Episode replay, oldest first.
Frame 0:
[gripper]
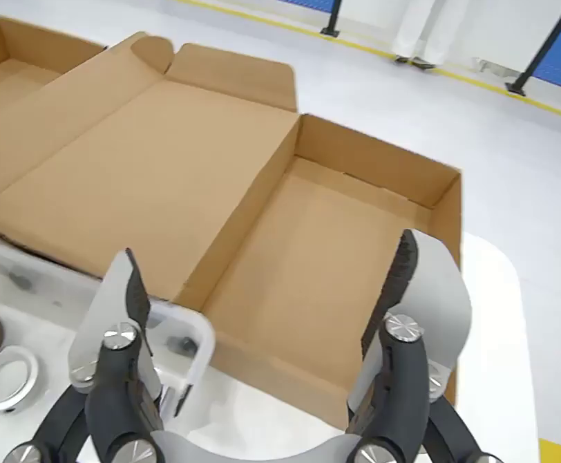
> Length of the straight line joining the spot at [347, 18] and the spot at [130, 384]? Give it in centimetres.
about 297.9 centimeters
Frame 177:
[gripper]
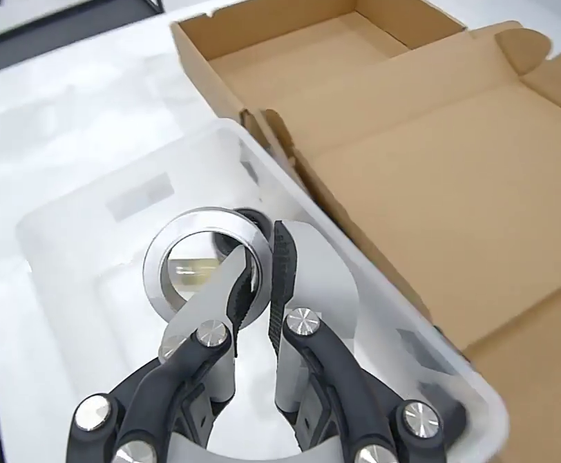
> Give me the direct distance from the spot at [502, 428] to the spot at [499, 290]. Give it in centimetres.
about 10.8 centimeters
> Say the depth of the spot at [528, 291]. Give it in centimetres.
about 24.8 centimeters
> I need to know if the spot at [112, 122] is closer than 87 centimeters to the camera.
yes
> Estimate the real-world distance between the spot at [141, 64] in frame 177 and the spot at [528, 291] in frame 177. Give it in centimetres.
about 56.5 centimeters
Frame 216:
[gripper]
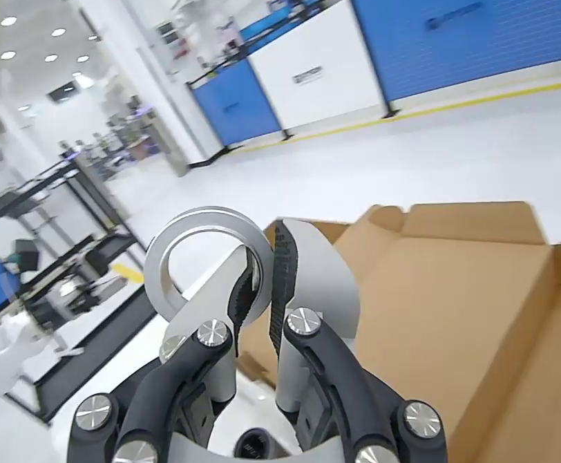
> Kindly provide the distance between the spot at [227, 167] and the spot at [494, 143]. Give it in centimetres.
about 305.8 centimeters
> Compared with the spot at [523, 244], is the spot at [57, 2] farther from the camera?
yes
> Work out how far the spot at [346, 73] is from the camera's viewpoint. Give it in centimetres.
about 317.4 centimeters
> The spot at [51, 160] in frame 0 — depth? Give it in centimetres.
about 32.0 centimeters
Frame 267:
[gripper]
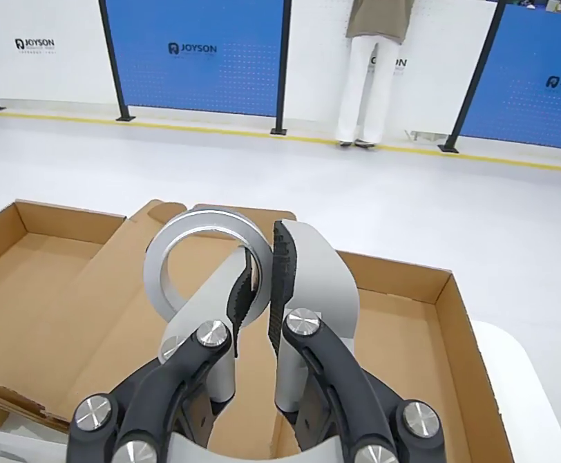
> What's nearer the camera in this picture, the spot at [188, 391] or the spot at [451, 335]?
the spot at [188, 391]
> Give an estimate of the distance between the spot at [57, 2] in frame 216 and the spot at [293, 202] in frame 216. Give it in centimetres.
about 486.5 centimeters
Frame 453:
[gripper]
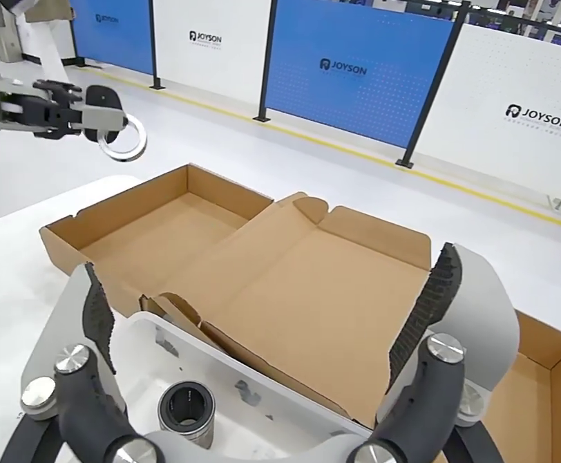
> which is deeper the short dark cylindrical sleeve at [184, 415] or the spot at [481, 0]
the spot at [481, 0]
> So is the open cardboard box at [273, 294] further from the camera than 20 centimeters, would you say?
yes
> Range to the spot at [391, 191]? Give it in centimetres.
about 244.9 centimeters
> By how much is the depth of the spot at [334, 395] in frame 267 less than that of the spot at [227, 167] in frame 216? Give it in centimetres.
421.2 centimeters
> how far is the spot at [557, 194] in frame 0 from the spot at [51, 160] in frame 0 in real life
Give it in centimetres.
about 221.0 centimeters
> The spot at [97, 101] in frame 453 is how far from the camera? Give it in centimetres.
about 34.7 centimeters
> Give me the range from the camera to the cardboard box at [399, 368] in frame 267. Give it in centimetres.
about 42.6 centimeters
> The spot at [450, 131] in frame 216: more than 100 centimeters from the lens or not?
yes
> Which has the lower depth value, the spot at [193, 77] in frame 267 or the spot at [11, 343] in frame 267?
the spot at [11, 343] in frame 267
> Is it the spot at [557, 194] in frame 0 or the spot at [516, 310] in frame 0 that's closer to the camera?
the spot at [516, 310] in frame 0
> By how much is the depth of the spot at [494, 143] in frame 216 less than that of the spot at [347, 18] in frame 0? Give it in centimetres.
55.3 centimeters
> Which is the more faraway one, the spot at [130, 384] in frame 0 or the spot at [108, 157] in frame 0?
the spot at [108, 157] in frame 0
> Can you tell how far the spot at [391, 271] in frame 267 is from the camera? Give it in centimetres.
about 51.2 centimeters
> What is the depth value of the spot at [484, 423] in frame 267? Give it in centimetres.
about 34.4 centimeters
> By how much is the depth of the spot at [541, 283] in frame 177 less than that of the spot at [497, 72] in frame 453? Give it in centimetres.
211.2 centimeters
